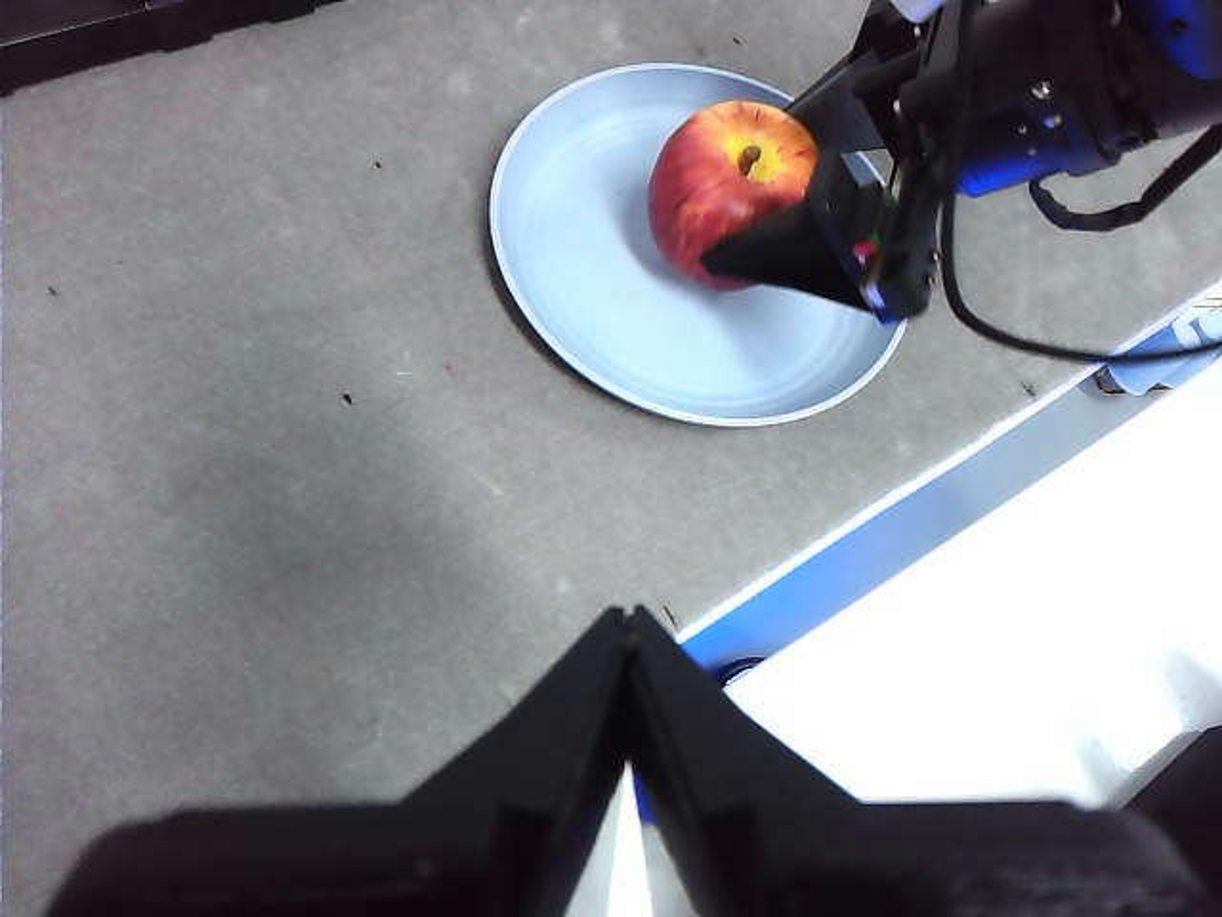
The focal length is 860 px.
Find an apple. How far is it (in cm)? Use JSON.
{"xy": [739, 161], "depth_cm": 35.8}
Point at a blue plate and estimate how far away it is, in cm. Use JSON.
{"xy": [760, 354], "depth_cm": 39.5}
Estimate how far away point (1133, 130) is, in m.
0.282
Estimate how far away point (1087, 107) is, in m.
0.282
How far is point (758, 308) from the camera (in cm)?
40.5
